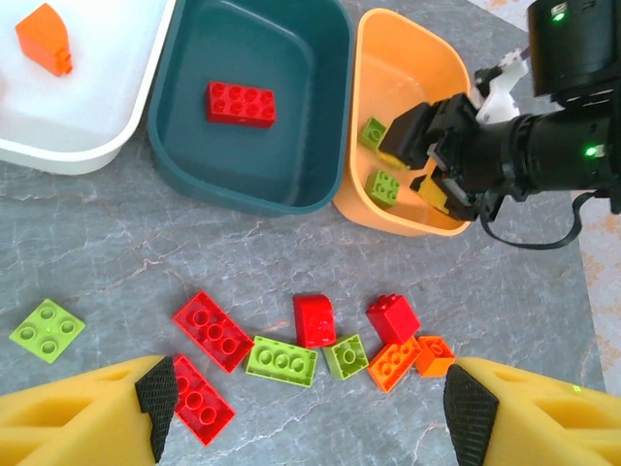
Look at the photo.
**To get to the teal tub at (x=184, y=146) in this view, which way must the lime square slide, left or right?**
right

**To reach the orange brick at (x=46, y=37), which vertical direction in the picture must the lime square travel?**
up

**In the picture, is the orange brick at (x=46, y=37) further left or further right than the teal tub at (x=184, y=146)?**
left

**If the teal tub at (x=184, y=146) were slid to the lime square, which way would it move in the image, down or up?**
down

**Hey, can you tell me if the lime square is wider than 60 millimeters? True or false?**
false

